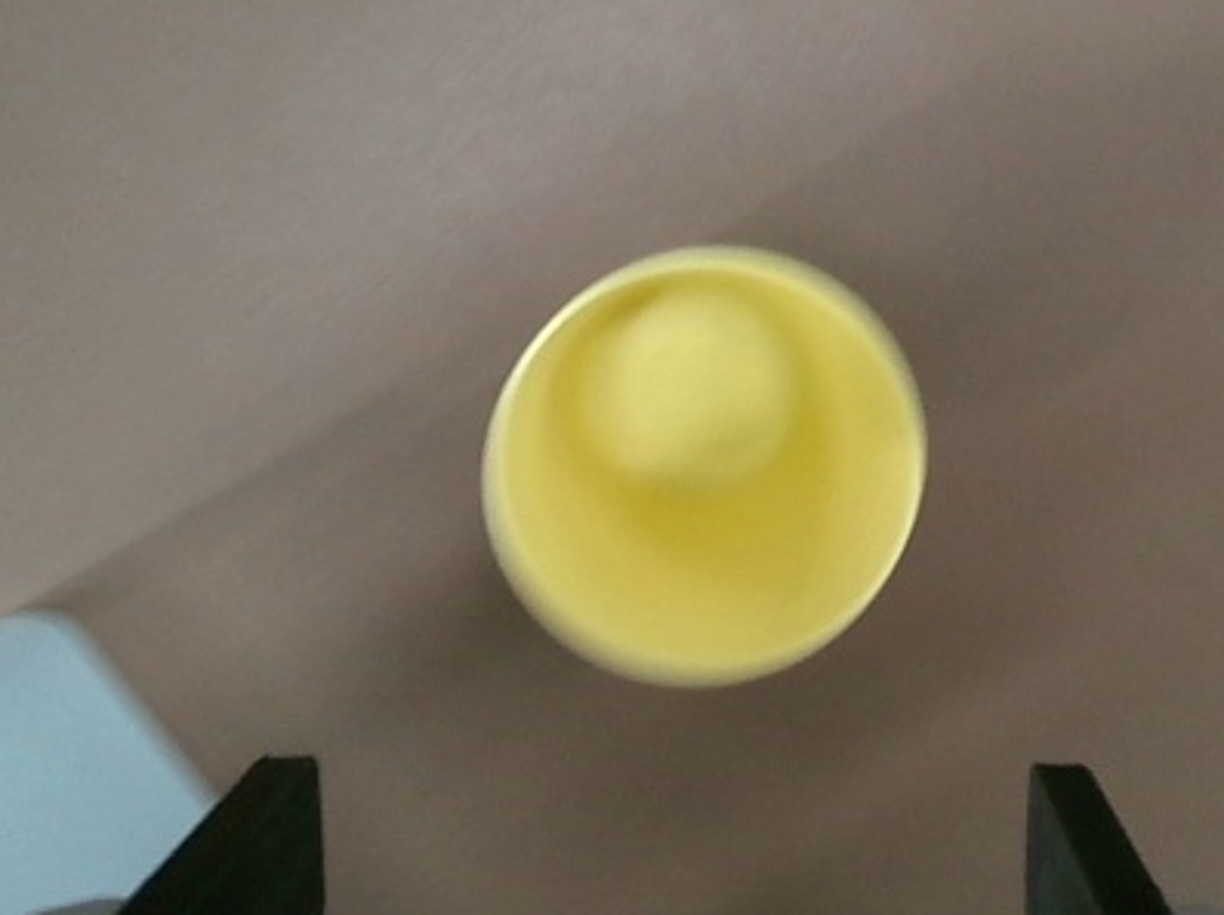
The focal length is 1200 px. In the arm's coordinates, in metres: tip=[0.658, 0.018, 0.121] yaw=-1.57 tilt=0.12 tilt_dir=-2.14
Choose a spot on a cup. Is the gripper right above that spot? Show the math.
Cup: at (701, 466)
Spot straight below the gripper: (662, 532)
Error right in the image ≈ 0.010 m
Error up in the image ≈ 0.010 m
Image right, in the arm's axes = (cos(yaw), sin(yaw)) = (cos(-1.57), sin(-1.57)) = (0.001, -1.000)
Image up, in the arm's axes = (-sin(yaw), cos(yaw)) = (1.000, 0.001)
Move = error right · image right + error up · image up = 0.010 · (0.001, -1.000) + 0.010 · (1.000, 0.001) = (0.010, -0.010) m
New position = tip + move = (0.658, 0.018) + (0.010, -0.010) = (0.668, 0.008) m
Length of the move = √(0.010² + (-0.010)²) = 0.014 m
Lined up (within 0.02 m)? 0.014 < 0.02, so yes
